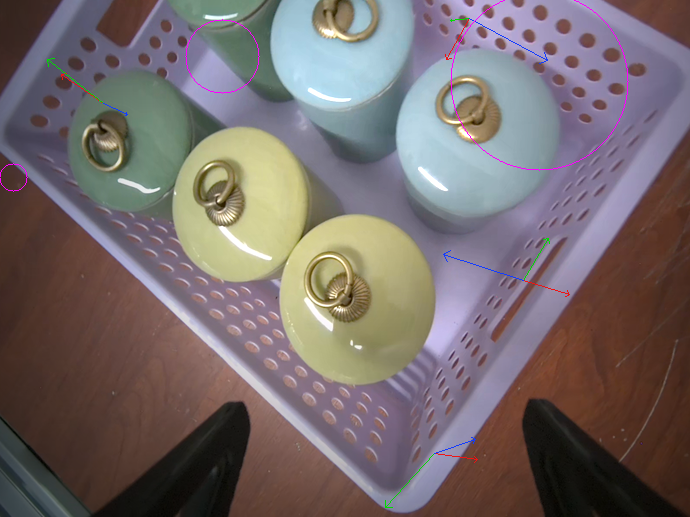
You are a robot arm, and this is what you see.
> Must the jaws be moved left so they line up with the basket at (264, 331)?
Yes.
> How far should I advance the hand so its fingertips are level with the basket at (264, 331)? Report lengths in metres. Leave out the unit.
0.082
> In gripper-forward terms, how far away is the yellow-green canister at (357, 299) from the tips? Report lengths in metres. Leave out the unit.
0.044
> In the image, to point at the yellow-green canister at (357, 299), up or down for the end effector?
up
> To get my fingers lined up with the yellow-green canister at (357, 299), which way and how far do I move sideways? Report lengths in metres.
left: 0.014
